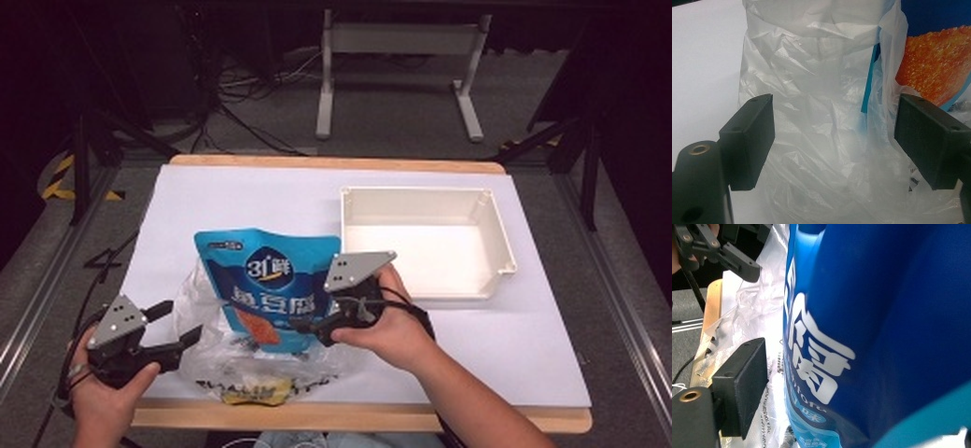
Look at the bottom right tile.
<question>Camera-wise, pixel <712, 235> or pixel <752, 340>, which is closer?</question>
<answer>Pixel <752, 340></answer>
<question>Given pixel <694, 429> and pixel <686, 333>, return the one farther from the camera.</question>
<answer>Pixel <686, 333></answer>
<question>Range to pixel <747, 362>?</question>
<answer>About 9 cm</answer>
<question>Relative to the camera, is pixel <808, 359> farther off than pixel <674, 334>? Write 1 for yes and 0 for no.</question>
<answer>0</answer>
